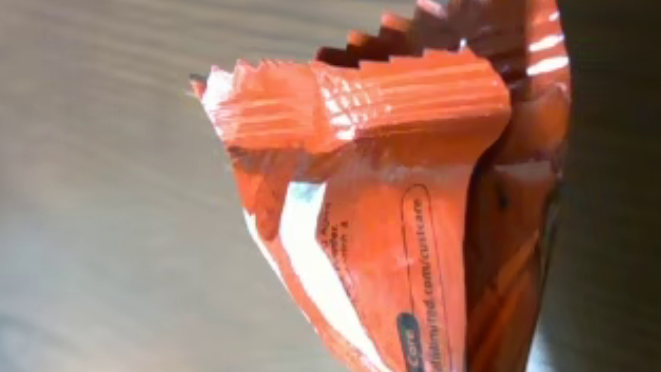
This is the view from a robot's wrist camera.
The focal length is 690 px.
distance from camera to point (106, 174): 8.2 inches.
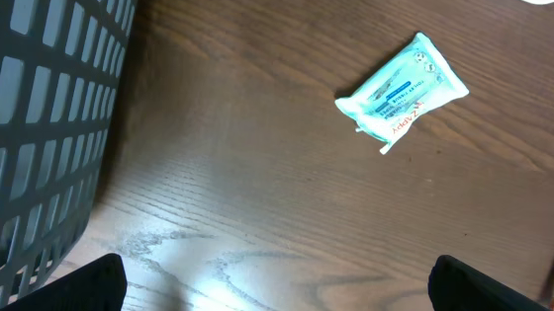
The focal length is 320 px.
distance from camera to point (487, 105): 15.7 inches.
